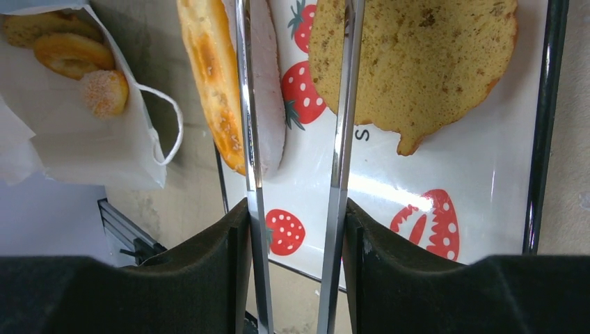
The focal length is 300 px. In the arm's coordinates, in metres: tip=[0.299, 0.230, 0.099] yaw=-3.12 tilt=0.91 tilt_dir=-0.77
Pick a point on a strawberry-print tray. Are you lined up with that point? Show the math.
Strawberry-print tray: pixel (453, 197)
Spot straight below the gripper: (379, 167)
Offset right in the picture ≈ 0.050 m
Offset up in the picture ≈ -0.010 m
Picture right, in the arm's axes = (cos(yaw), sin(yaw)) = (cos(-3.12), sin(-3.12)) = (-1.000, -0.022)
Picture up, in the arm's axes = (-sin(yaw), cos(yaw)) = (0.022, -1.000)
Move = offset right * picture right + offset up * picture up = 0.050 * (-1.000, -0.022) + (-0.010) * (0.022, -1.000) = (-0.050, 0.009) m
Goal = tip + move = (0.299, 0.230) + (-0.050, 0.009) = (0.249, 0.239) m
Distance to move = sqrt((-0.050)^2 + 0.009^2) = 0.051 m
Lined up (within 0.02 m)? 0.051 >= 0.02, so no
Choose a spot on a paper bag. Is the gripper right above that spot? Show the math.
Paper bag: pixel (126, 149)
Spot straight below the gripper: (379, 167)
Offset right in the picture ≈ -0.352 m
Offset up in the picture ≈ -0.031 m, after correcting for the viewing angle (in raw pixels, the point is above the landing spot)
Picture right, in the arm's axes = (cos(yaw), sin(yaw)) = (cos(-3.12), sin(-3.12)) = (-1.000, -0.022)
Picture up, in the arm's axes = (-sin(yaw), cos(yaw)) = (0.022, -1.000)
Move = offset right * picture right + offset up * picture up = -0.352 * (-1.000, -0.022) + (-0.031) * (0.022, -1.000) = (0.351, 0.039) m
Goal = tip + move = (0.299, 0.230) + (0.351, 0.039) = (0.650, 0.269) m
Distance to move = sqrt(0.351^2 + 0.039^2) = 0.353 m
Lined up (within 0.02 m)? 0.353 >= 0.02, so no
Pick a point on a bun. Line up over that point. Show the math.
Bun: pixel (437, 50)
Spot straight below the gripper: (379, 167)
Offset right in the picture ≈ 0.039 m
Offset up in the picture ≈ 0.072 m
Picture right, in the arm's axes = (cos(yaw), sin(yaw)) = (cos(-3.12), sin(-3.12)) = (-1.000, -0.022)
Picture up, in the arm's axes = (-sin(yaw), cos(yaw)) = (0.022, -1.000)
Move = offset right * picture right + offset up * picture up = 0.039 * (-1.000, -0.022) + 0.072 * (0.022, -1.000) = (-0.037, -0.073) m
Goal = tip + move = (0.299, 0.230) + (-0.037, -0.073) = (0.262, 0.157) m
Distance to move = sqrt((-0.037)^2 + (-0.073)^2) = 0.082 m
Already lined up (within 0.02 m)? 0.082 >= 0.02, so no
